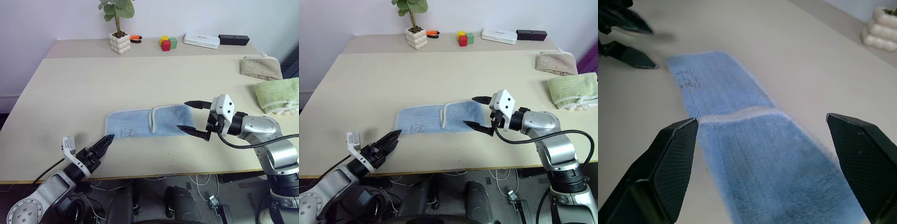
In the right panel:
Would you say the spot at pixel (875, 15) or the spot at pixel (753, 109) is farther from the camera?
the spot at pixel (875, 15)
How far back from the lens is the plant pot seen at (881, 28)? I need it in centimetres.
47.3 centimetres
What distance separates the spot at pixel (820, 217) from the camera? I need it in centimetres.
15.9 centimetres
Between the spot at pixel (608, 10) and the spot at pixel (798, 191), which is at greater depth?
the spot at pixel (608, 10)
Could you estimate how far the spot at pixel (769, 99) is from the camera? I need it in centimetres.
26.6 centimetres
For this image, determine the depth of the spot at pixel (720, 118). I need it in centimetres.
22.6 centimetres
So how far is the plant pot seen at (881, 28) from the spot at pixel (798, 191)? I need it in centimetres.
51.0 centimetres
